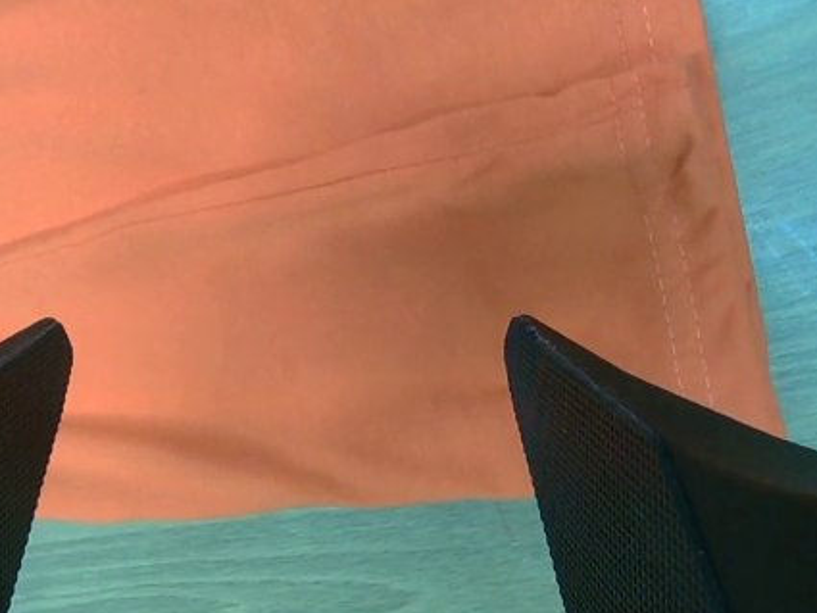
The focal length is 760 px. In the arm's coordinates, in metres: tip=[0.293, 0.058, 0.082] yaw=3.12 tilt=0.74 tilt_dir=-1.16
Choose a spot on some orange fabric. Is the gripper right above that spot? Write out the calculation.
Orange fabric: at (283, 77)
Where the gripper would land: (377, 257)
Error right in the picture ≈ -0.027 m
Error up in the picture ≈ 0.048 m
Picture right, in the arm's axes = (cos(yaw), sin(yaw)) = (cos(3.12), sin(3.12)) = (-1.000, 0.022)
Picture up, in the arm's axes = (-sin(yaw), cos(yaw)) = (-0.022, -1.000)
Move = error right × picture right + error up × picture up = -0.027 × (-1.000, 0.022) + 0.048 × (-0.022, -1.000) = (0.026, -0.049) m
New position = tip + move = (0.293, 0.058) + (0.026, -0.049) = (0.319, 0.009) m
Distance to move = √(0.026² + (-0.049)²) = 0.055 m
Lined up (within 0.02 m)? 0.055 ≥ 0.02, so no
